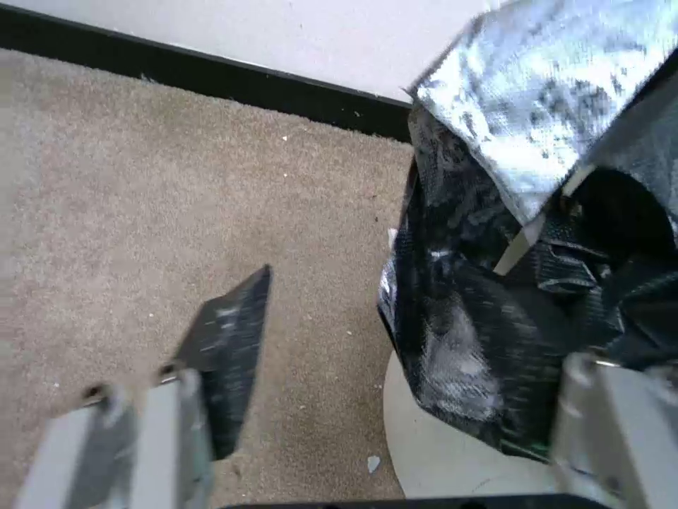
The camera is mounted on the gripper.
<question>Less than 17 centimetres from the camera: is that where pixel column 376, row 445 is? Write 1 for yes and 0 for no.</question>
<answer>0</answer>
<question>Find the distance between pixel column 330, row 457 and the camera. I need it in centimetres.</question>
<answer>Estimated at 33.6 centimetres.</answer>
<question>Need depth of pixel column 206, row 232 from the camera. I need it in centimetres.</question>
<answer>It's 43.2 centimetres away.</answer>
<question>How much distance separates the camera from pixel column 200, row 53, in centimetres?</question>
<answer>About 51.8 centimetres from the camera.</answer>
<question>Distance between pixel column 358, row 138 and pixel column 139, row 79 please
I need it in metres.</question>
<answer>Close to 0.363 metres.</answer>
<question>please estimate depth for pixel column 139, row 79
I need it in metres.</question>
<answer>It's about 0.549 metres away.</answer>
